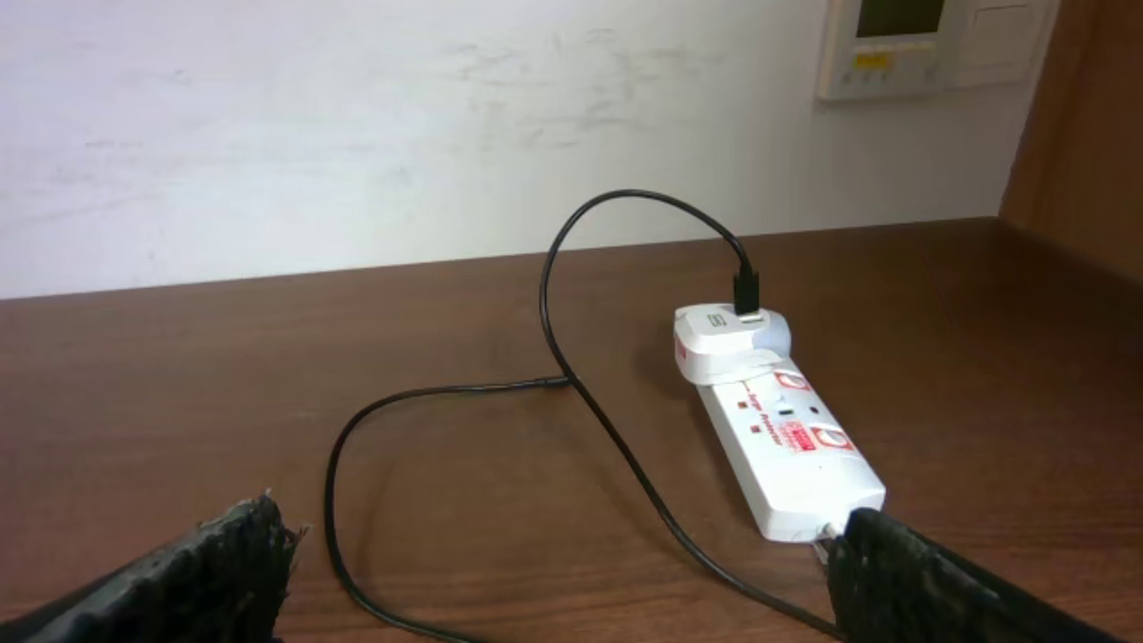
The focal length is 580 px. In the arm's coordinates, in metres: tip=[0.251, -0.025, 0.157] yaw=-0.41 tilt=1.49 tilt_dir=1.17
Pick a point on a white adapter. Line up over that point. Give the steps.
White adapter: pixel (808, 479)
Where the gripper would land: below the picture
Error right in the picture ≈ 0.114 m
Error up in the picture ≈ 0.153 m
Picture right, in the arm's axes = (cos(yaw), sin(yaw)) = (cos(-0.41), sin(-0.41)) = (0.917, -0.399)
Picture up, in the arm's axes = (-sin(yaw), cos(yaw)) = (0.399, 0.917)
Move = error right * picture right + error up * picture up = 0.114 * (0.917, -0.399) + 0.153 * (0.399, 0.917) = (0.166, 0.095) m
Goal = tip + move = (0.251, -0.025) + (0.166, 0.095) = (0.417, 0.070) m
Distance to move = sqrt(0.166^2 + 0.095^2) = 0.191 m
Lined up before moving (within 0.02 m)? 0.191 >= 0.02, so no
